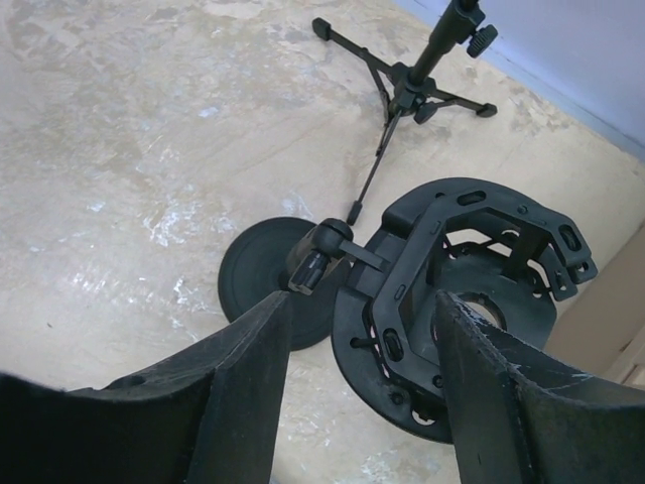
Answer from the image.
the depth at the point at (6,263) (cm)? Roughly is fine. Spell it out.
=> thirty-four centimetres
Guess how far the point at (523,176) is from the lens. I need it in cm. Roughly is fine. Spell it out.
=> forty-three centimetres
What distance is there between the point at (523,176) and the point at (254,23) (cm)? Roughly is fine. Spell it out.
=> thirty centimetres
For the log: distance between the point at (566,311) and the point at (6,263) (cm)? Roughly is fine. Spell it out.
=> forty-eight centimetres
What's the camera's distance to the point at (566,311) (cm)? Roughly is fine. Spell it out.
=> forty-one centimetres
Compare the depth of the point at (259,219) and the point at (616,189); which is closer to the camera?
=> the point at (259,219)
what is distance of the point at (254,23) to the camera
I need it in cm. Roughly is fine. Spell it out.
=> forty-one centimetres
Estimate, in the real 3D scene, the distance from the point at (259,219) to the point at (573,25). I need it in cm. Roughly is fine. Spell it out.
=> thirty-five centimetres
